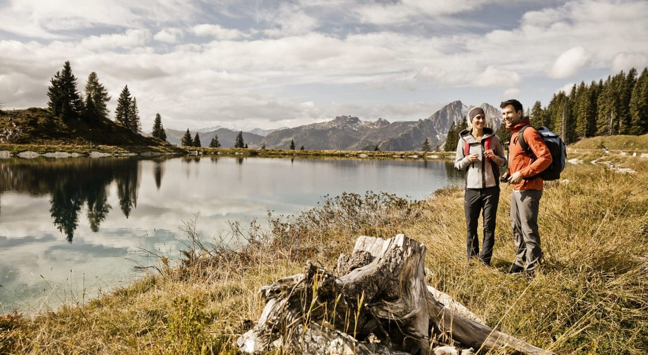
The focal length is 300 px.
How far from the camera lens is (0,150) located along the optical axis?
41.2 meters

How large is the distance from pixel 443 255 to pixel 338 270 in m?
3.10

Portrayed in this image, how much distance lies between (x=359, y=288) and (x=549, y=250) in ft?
11.1

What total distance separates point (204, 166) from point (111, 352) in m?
36.1

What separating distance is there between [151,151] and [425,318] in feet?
233

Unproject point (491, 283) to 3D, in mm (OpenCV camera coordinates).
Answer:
(2055, 1298, 3680)

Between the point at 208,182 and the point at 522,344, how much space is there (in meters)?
22.9

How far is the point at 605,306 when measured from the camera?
2934 mm

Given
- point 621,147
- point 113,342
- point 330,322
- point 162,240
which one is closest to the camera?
point 330,322

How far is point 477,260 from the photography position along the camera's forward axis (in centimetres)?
429

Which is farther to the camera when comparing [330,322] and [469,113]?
[469,113]

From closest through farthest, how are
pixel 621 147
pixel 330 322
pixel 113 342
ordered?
1. pixel 330 322
2. pixel 113 342
3. pixel 621 147

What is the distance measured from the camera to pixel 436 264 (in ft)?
14.7

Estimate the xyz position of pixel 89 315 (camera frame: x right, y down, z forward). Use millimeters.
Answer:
(-3191, 1877, 4070)

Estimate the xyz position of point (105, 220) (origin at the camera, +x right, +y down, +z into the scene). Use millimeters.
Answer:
(-8747, 1716, 11984)

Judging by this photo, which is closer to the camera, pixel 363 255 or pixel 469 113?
pixel 363 255

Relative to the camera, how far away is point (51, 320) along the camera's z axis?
4.17m

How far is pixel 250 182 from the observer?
23359 millimetres

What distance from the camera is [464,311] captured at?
9.82 feet

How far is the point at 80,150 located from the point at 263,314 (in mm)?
60597

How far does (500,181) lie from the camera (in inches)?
181

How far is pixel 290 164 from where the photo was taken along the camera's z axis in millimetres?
44906

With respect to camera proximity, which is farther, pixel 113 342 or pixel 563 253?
pixel 563 253
